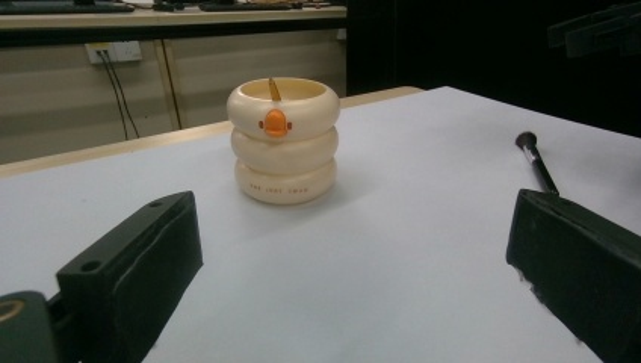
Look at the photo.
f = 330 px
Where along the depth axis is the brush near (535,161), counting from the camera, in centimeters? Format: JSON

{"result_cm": 38.3}

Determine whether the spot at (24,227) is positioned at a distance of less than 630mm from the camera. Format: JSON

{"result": true}

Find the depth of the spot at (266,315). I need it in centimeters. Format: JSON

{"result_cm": 20.7}

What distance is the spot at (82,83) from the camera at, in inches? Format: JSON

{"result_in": 46.8}

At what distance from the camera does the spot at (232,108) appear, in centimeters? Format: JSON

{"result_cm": 27.9}

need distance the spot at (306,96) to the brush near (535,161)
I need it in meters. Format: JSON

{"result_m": 0.280}

